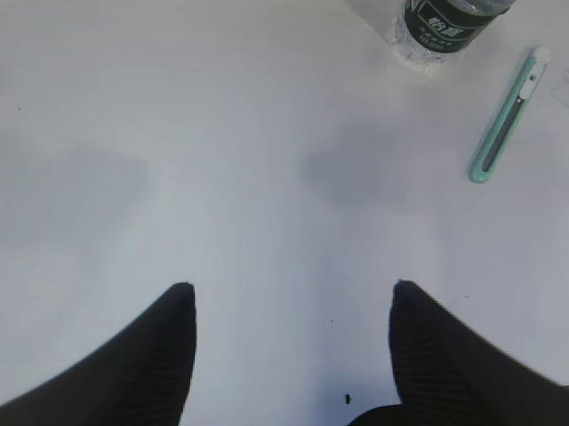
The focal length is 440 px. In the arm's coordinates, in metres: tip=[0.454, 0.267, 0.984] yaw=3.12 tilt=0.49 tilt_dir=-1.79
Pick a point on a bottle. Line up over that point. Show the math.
Bottle: at (429, 30)
Going straight down, the gripper lands at: (258, 271)
Gap right in the picture ~ 0.117 m
Gap up in the picture ~ 0.174 m
Picture right, in the arm's axes = (cos(yaw), sin(yaw)) = (cos(3.12), sin(3.12)) = (-1.000, 0.022)
Picture up, in the arm's axes = (-sin(yaw), cos(yaw)) = (-0.022, -1.000)
Move = gap right * picture right + gap up * picture up = 0.117 * (-1.000, 0.022) + 0.174 * (-0.022, -1.000) = (-0.121, -0.171) m
Goal = tip + move = (0.454, 0.267) + (-0.121, -0.171) = (0.333, 0.096) m
Length of the move = sqrt((-0.121)**2 + (-0.171)**2) = 0.209 m
Lined up before moving (within 0.02 m)? 0.209 >= 0.02, so no
